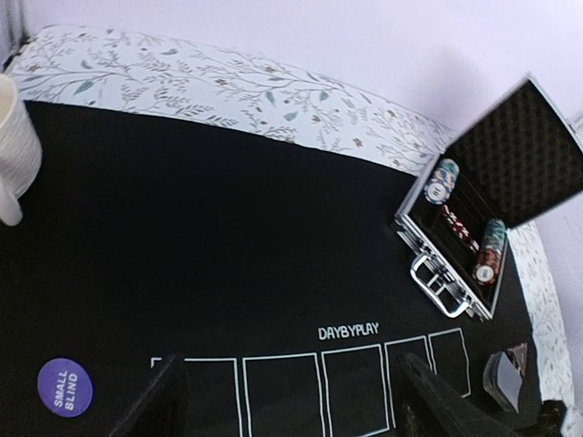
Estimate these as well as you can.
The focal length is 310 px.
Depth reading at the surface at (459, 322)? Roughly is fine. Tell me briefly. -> I'd say 36cm.
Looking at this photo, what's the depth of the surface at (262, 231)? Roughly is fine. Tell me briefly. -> That's 31cm.
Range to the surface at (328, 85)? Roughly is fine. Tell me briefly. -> The surface at (328, 85) sits about 48cm away.
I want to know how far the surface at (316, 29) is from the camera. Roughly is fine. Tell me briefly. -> It's roughly 41cm from the lens.
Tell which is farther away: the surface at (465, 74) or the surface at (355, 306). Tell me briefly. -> That's the surface at (465, 74).
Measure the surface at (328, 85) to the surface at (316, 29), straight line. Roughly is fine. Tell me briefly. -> I'd say 10cm.
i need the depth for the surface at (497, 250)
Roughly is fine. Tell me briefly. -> The depth is 41cm.
